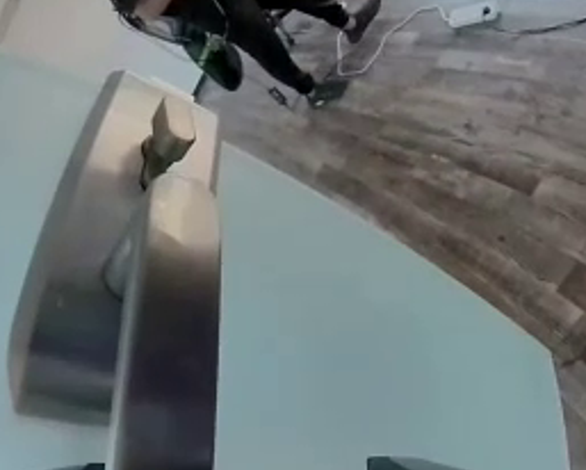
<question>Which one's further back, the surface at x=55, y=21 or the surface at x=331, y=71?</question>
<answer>the surface at x=55, y=21</answer>
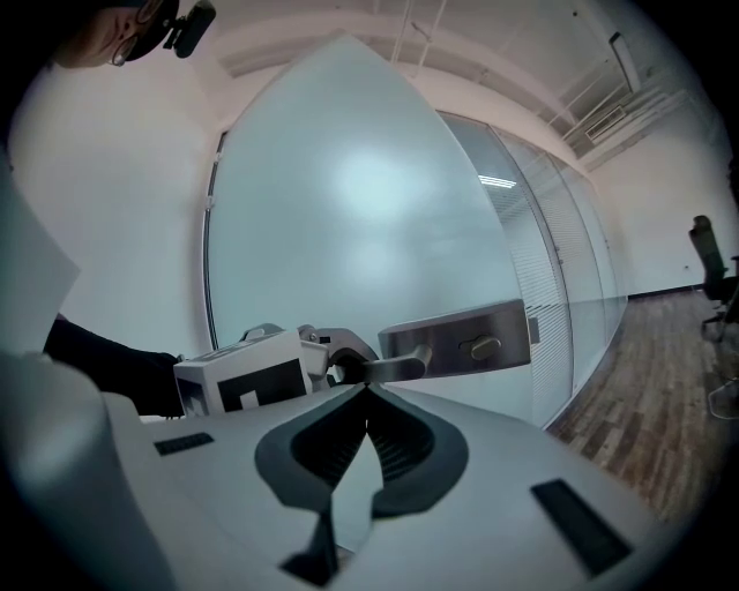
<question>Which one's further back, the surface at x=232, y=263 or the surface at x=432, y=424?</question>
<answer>the surface at x=232, y=263</answer>
